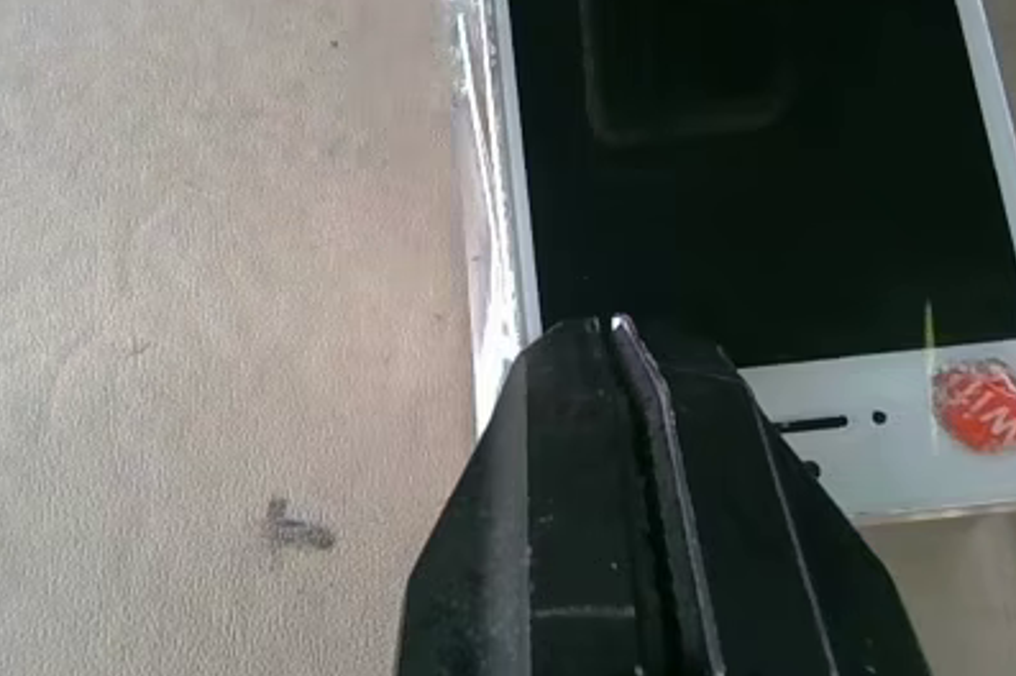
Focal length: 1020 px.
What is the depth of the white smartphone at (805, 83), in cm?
11.5
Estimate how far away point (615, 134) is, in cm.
11.6
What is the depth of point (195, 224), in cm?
12.6
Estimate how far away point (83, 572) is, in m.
0.110
